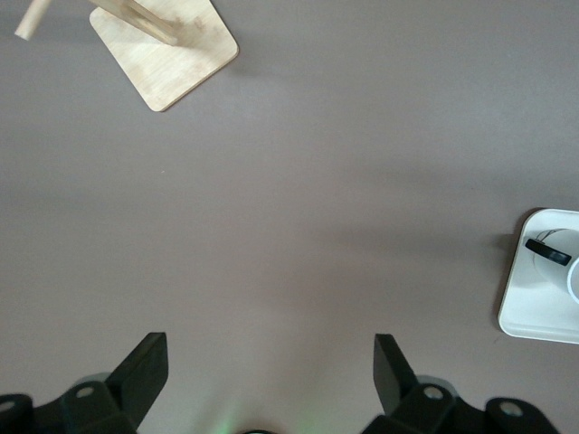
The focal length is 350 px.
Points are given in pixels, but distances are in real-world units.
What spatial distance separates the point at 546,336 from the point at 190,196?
2.079 ft

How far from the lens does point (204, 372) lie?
64.4 centimetres

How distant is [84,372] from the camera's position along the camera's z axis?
66.0 centimetres

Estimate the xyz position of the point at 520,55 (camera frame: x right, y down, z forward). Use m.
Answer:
(0.318, -0.230, 0.484)

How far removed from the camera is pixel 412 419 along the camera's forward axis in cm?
9.0

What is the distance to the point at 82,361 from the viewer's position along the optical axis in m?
0.653

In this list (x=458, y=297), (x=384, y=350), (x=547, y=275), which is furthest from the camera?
(x=458, y=297)

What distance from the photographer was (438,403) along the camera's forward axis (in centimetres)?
9.9

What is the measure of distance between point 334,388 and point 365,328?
135 millimetres

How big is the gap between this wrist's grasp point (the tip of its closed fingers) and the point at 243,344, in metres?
0.493

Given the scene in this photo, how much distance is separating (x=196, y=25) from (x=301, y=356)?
55.5 cm

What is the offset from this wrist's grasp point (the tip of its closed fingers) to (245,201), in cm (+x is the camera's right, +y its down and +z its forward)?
(-6.4, -9.3, 39.5)

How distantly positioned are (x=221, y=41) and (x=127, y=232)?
13.33 inches

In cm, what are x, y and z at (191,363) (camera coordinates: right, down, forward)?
(-18.6, 26.3, 64.1)

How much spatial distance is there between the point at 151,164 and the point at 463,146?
479mm

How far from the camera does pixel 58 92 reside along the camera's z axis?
534 millimetres

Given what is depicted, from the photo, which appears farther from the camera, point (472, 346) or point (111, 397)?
point (472, 346)

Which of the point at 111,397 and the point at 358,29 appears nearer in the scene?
the point at 111,397

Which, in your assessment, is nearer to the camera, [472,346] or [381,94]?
[381,94]

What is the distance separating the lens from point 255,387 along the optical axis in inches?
25.44

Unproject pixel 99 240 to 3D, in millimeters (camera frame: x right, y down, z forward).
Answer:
(-328, 33, 591)

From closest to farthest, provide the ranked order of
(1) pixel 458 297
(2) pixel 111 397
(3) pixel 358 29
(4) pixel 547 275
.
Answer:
(2) pixel 111 397
(3) pixel 358 29
(4) pixel 547 275
(1) pixel 458 297

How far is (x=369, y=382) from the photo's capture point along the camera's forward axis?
0.630m

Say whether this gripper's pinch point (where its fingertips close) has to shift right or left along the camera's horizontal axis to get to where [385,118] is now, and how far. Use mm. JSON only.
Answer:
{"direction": "right", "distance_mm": 148}

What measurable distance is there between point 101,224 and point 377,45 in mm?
516

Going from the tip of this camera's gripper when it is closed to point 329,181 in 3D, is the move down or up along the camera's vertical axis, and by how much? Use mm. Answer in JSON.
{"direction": "up", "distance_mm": 123}

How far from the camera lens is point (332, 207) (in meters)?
0.553
